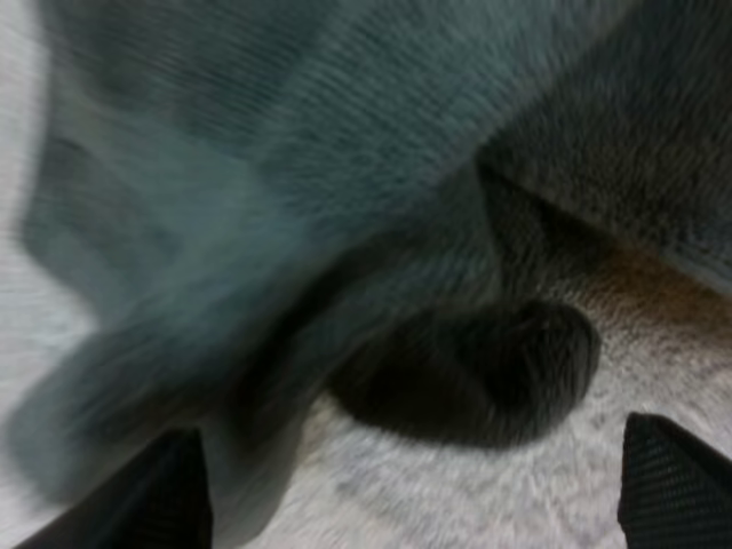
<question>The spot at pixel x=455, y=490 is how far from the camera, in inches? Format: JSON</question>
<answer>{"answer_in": 9.2}</answer>
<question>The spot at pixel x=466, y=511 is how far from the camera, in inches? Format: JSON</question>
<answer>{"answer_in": 9.3}</answer>
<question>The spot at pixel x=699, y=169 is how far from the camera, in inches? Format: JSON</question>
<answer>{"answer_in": 5.9}</answer>
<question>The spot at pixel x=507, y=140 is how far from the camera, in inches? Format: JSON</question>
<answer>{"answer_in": 5.7}</answer>
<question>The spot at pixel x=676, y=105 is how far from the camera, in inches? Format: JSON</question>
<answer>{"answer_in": 5.7}</answer>
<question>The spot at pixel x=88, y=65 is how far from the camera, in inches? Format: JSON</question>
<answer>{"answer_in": 5.8}</answer>
